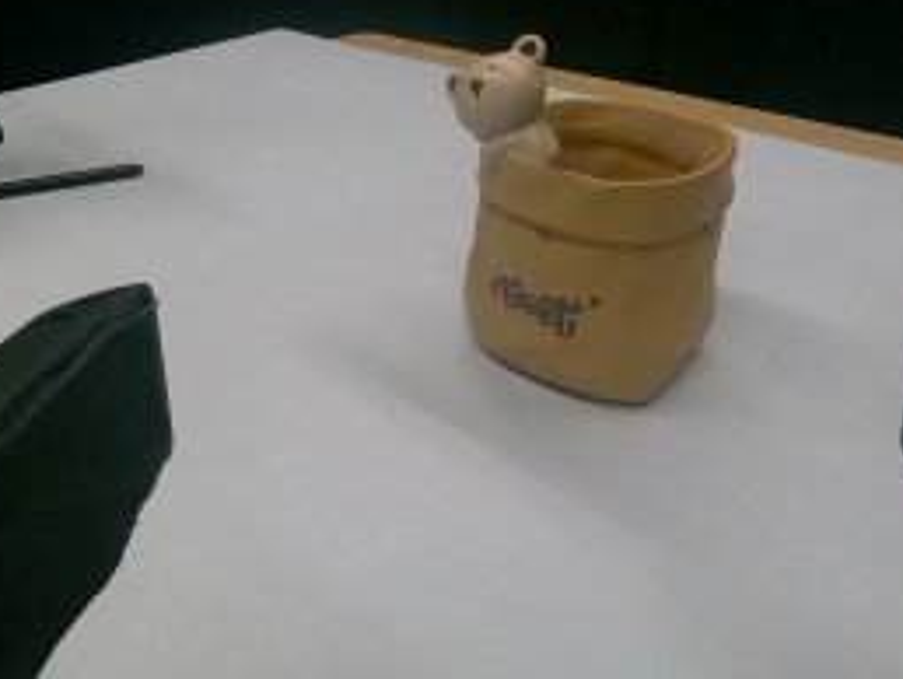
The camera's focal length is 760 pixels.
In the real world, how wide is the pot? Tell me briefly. Close to 74 mm.
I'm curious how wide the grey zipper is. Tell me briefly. This image doesn't seem to have a grey zipper in it.
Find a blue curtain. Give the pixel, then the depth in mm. The camera can't see the blue curtain from here.
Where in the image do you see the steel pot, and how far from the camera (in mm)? I can't find the steel pot in this picture.
